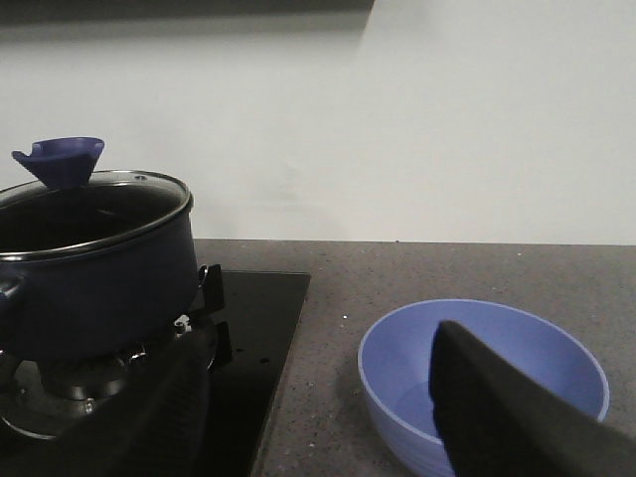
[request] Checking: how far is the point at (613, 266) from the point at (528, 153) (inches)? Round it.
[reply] 6in
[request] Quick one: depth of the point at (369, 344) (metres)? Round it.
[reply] Approximately 0.35m.
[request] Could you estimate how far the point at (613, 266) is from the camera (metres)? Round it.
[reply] The depth is 0.55m.
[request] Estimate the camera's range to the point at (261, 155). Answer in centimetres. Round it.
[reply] Looks like 62cm.
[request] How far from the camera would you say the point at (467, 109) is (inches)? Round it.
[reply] I'd estimate 23in.
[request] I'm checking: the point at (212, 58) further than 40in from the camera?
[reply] No
